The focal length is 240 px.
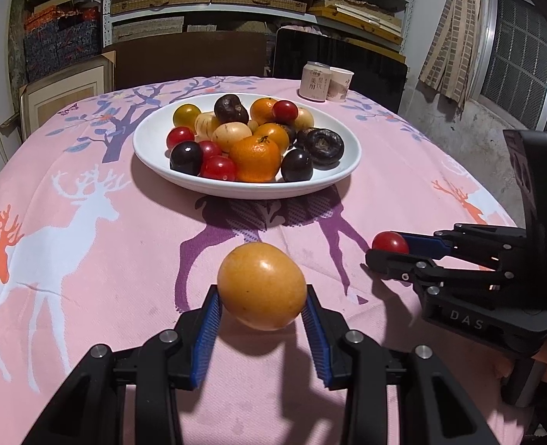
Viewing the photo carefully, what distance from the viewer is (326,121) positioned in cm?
31.1

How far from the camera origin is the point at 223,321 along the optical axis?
13.0 centimetres

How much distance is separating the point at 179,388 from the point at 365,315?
0.129m

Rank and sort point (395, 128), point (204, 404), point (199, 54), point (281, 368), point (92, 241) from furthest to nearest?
point (199, 54), point (395, 128), point (92, 241), point (281, 368), point (204, 404)

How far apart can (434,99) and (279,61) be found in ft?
3.589

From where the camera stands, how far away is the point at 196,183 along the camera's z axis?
0.164 meters

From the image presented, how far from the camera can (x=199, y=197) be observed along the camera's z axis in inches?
8.02

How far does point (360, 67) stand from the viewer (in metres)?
1.215

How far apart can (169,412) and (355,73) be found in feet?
5.427

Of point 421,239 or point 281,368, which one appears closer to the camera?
point 281,368

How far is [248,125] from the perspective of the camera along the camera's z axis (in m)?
0.258

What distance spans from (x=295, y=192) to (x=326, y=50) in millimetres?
1365

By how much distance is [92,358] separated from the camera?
52mm

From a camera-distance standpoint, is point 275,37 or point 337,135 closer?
point 337,135

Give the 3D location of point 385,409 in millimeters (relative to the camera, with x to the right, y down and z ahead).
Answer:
(30, 47, 42)

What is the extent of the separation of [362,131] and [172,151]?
349 millimetres

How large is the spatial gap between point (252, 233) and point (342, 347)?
0.124 meters

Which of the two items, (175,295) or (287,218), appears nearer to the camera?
(175,295)

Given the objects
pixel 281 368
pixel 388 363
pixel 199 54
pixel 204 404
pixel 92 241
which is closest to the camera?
pixel 388 363

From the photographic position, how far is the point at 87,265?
13.4cm

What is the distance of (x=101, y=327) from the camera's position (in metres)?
0.107

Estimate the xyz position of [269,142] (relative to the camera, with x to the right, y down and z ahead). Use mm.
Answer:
(-3, -69, 196)

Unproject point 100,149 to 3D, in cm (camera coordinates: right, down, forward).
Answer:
(-22.6, -9.9, 24.2)
